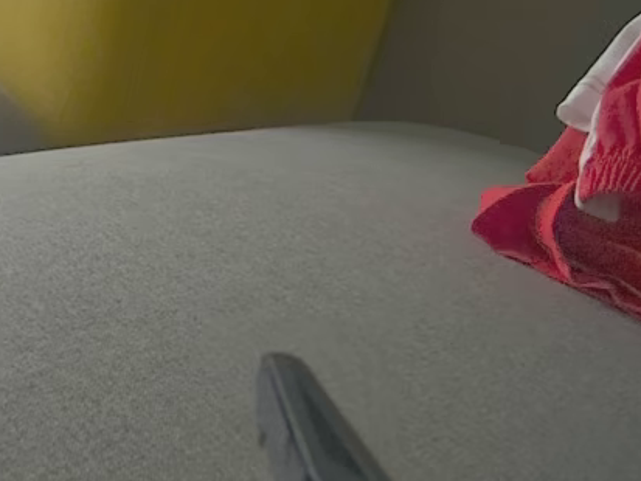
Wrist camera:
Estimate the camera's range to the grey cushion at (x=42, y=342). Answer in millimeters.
244
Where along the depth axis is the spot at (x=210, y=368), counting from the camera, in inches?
10.2
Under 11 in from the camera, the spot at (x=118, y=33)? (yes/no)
No
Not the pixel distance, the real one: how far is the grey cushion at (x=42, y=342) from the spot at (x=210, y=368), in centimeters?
5.8
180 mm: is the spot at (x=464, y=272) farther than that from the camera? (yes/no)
Yes
